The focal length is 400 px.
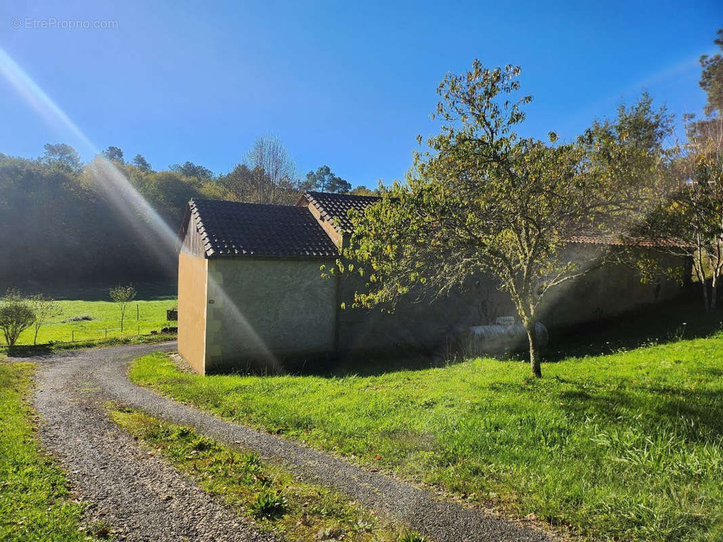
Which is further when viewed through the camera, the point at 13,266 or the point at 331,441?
the point at 13,266

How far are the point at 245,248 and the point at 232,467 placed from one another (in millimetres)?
8571

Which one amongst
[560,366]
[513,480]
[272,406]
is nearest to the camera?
[513,480]

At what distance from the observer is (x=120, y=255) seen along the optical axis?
164ft

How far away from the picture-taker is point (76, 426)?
7.51 metres

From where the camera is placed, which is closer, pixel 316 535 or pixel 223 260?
pixel 316 535

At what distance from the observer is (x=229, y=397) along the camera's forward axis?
902 centimetres

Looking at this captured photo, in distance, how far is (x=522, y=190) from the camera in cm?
789

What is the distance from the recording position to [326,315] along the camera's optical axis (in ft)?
46.3

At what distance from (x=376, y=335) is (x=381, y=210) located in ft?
25.3

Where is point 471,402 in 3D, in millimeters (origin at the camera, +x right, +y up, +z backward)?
(1936, -2324, -7090)

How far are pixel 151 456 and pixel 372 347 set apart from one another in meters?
9.39

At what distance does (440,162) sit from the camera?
7.99 meters

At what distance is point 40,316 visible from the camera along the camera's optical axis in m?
21.5

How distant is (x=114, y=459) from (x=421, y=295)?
36.0 feet

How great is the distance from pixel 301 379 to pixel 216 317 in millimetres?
3590

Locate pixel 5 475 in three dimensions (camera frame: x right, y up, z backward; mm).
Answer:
(-4544, -2605, -5125)

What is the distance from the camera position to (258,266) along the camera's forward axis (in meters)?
13.1

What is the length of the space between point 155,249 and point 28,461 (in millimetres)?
52213

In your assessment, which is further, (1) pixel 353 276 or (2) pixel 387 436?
(1) pixel 353 276

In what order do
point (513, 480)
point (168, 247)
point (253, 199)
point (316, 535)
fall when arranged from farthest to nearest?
point (168, 247)
point (253, 199)
point (513, 480)
point (316, 535)

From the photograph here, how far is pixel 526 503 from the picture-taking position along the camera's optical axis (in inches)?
164

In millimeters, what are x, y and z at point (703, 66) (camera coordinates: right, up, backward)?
(18504, 11069, -21781)
